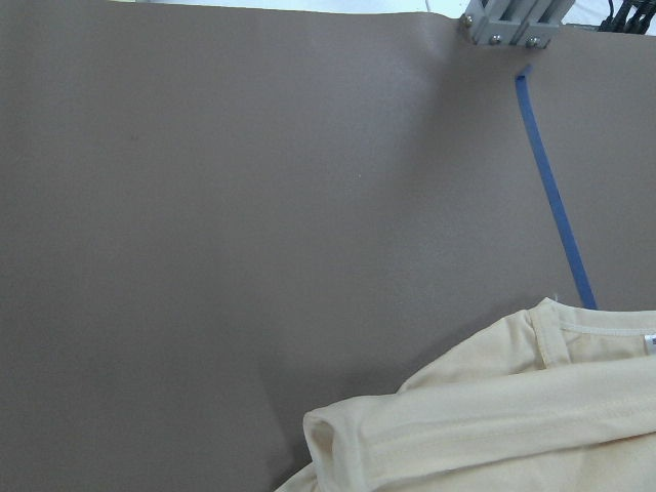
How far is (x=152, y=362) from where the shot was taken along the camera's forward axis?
0.803ft

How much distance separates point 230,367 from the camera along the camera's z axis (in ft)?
0.821

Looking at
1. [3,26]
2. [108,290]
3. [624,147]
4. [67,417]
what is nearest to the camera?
[67,417]

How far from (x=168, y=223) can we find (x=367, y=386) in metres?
0.145

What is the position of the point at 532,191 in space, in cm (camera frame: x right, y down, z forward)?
(14.1, -4.0, 33.0)

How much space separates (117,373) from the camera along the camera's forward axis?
240mm

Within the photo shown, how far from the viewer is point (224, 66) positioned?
0.327 m

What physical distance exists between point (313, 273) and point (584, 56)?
0.996 ft

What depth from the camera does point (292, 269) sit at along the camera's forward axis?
0.278 meters

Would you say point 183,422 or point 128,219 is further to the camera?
point 128,219

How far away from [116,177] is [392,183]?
17.0 centimetres

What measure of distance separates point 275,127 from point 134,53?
107 mm

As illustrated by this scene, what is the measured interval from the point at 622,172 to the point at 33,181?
0.394 m

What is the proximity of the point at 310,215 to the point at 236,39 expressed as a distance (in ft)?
0.480

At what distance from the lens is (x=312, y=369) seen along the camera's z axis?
0.257 m

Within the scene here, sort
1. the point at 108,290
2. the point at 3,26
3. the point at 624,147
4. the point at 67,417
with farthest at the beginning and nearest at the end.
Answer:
the point at 624,147, the point at 3,26, the point at 108,290, the point at 67,417

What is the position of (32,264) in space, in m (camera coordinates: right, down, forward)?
(-0.158, 0.009, 0.254)

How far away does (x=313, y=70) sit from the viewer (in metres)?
0.339

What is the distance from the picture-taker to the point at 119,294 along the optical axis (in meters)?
0.255

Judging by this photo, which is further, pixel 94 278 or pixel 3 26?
pixel 3 26

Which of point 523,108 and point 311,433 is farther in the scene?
point 523,108

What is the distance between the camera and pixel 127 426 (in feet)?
0.758

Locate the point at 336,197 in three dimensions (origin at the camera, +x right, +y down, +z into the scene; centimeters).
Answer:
(0.5, -3.3, 30.1)
